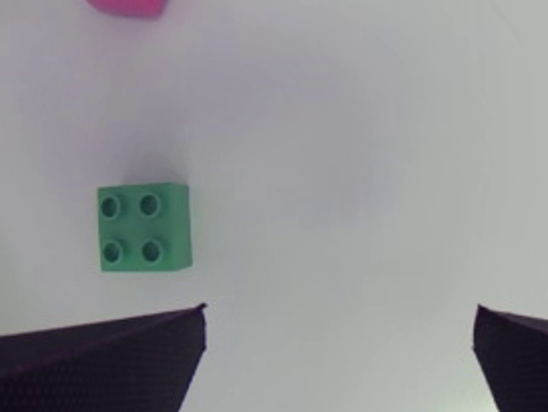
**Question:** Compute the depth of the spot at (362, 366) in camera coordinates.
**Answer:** 167 millimeters

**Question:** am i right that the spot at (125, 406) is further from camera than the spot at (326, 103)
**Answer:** No

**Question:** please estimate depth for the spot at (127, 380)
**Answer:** 74 millimeters

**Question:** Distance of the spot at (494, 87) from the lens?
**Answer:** 161 millimeters

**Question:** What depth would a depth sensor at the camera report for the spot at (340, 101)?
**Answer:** 170 millimeters

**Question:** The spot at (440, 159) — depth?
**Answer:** 164 millimeters

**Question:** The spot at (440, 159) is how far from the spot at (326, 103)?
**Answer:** 49 millimeters

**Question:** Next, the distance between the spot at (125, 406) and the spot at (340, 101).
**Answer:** 133 millimeters

